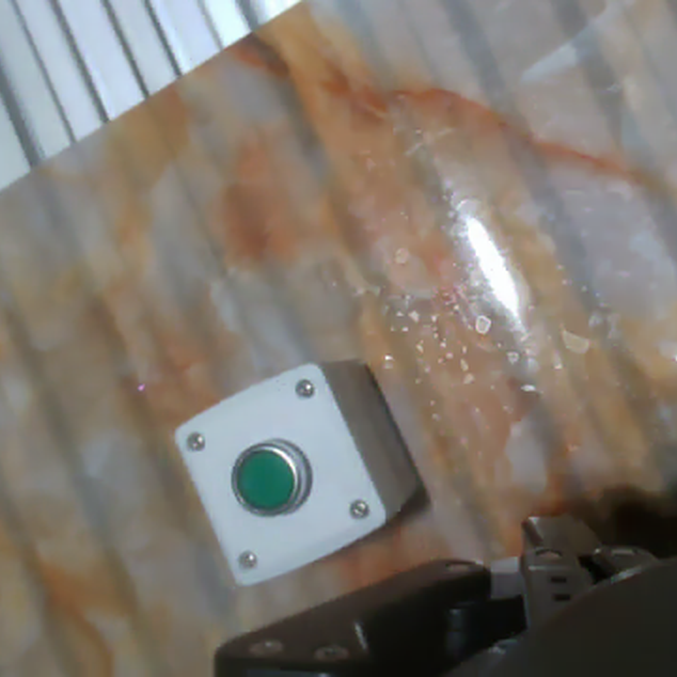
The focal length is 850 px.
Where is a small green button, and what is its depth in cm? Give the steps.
Position in the image: (269, 469)
Edge pixels: (234, 478), (307, 478)
Size in pixels = 307 − 234 = 73 px
True size ≈ 2.9 cm
Distance from the camera = focal length × true size ÷ size in pixels = 850 × 2.9 ÷ 73 = 33.8 cm
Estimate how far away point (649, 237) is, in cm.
38.7
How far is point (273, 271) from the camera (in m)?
0.422
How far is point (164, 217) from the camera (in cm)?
43.3
